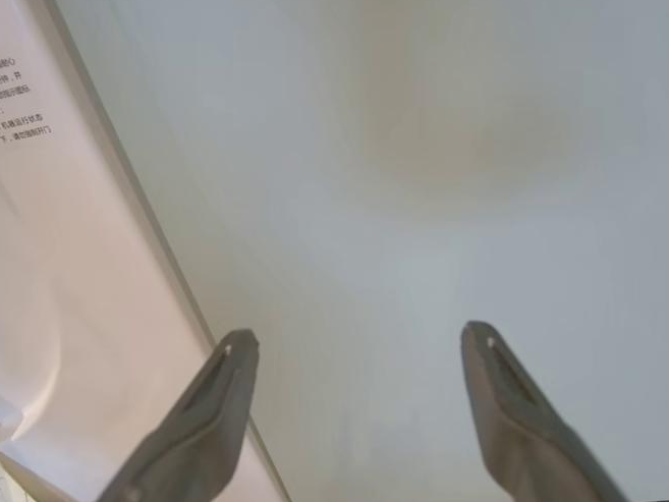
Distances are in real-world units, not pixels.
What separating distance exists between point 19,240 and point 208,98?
0.559 feet

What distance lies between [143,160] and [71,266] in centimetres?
9.2

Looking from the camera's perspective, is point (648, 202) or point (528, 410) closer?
point (528, 410)

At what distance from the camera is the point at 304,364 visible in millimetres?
347

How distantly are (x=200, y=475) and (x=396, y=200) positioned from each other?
21.2cm

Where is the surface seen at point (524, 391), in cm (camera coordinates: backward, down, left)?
(-8.0, 2.3, -3.2)

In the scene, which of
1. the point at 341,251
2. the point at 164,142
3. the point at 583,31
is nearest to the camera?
the point at 583,31

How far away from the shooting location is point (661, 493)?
423mm

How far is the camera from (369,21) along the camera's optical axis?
223 mm

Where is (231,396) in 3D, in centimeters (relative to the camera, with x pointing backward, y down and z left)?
(-8.6, 2.5, 1.8)

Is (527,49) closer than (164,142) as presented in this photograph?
Yes

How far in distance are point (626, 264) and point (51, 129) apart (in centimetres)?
32.5

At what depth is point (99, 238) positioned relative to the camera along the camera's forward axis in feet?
0.970

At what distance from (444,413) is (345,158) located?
0.717 ft

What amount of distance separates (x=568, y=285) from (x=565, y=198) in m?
0.062

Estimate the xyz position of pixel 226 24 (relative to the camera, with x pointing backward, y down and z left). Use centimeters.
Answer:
(-22.8, -10.0, 4.8)

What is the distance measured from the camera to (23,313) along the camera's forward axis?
35.5 centimetres

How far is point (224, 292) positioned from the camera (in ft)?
1.028

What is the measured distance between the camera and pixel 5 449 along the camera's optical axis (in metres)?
0.430

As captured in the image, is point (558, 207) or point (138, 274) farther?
point (138, 274)

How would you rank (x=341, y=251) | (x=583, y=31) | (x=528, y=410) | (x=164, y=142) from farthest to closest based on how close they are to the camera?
(x=341, y=251) → (x=164, y=142) → (x=583, y=31) → (x=528, y=410)

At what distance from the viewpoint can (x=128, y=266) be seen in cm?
30.6

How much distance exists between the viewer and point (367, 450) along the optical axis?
0.402 meters
